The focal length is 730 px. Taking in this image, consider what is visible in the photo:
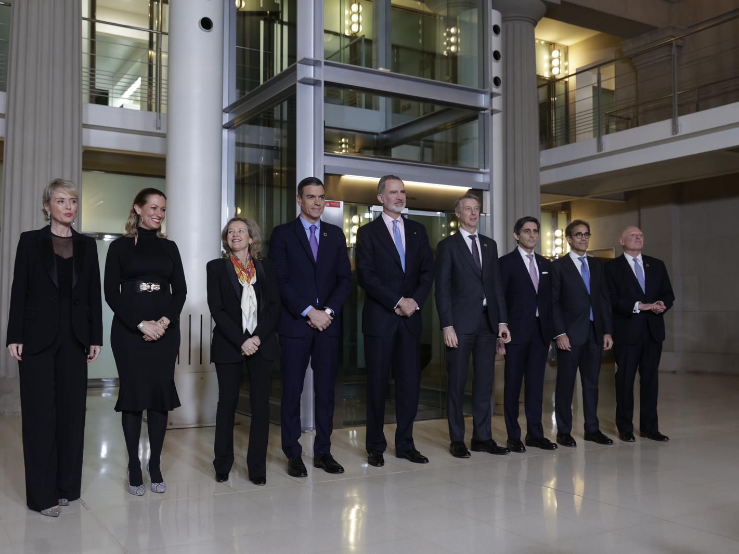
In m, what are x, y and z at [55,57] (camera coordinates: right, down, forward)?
(-3.27, -2.28, 7.55)

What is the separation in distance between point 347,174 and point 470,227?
1.54 meters

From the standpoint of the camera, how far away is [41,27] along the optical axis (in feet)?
24.6

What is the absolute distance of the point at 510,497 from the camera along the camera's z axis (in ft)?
12.8

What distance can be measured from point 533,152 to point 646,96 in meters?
3.76

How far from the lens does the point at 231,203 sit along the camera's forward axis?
714cm

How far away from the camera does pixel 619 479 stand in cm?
433

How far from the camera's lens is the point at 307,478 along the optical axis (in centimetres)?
430

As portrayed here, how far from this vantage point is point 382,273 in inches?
190

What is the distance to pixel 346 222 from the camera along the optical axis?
6330 mm

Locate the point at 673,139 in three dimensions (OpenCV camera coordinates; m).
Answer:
(3.86, -1.75, 9.32)

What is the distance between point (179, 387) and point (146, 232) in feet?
9.30

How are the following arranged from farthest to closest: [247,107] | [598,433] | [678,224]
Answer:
[678,224] > [247,107] > [598,433]

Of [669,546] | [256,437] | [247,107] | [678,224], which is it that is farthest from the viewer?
[678,224]

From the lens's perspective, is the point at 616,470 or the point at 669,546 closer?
the point at 669,546

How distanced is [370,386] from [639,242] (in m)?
2.58

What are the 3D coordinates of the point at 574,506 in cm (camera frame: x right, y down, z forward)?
(103, 116, 370)

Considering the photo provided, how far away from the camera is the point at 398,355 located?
15.8 ft

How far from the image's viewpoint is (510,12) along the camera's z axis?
394 inches

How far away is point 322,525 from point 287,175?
3.63 meters

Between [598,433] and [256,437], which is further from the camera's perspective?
[598,433]

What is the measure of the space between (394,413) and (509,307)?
1.87 meters
